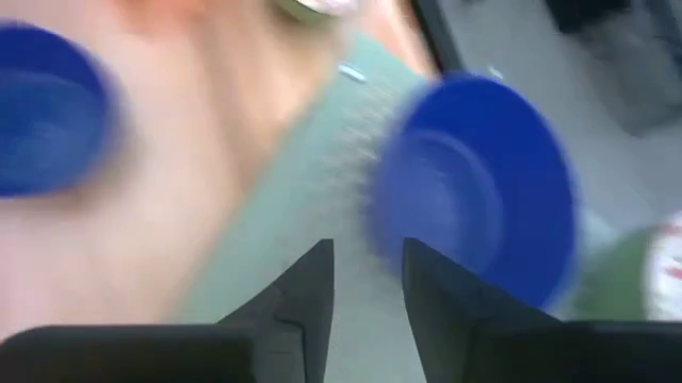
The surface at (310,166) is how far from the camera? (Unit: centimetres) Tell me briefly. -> The camera depth at the surface at (310,166) is 17.9 cm.
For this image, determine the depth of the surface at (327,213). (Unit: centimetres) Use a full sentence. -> Measured from the camera, the surface at (327,213) is 17.8 cm away.
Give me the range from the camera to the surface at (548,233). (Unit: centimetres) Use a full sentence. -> The image puts the surface at (548,233) at a depth of 19.1 cm.
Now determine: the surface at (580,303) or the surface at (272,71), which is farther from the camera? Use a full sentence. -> Between the surface at (580,303) and the surface at (272,71), the one lying at greater depth is the surface at (272,71).
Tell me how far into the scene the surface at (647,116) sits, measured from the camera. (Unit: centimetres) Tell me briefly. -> The depth of the surface at (647,116) is 233.8 cm.
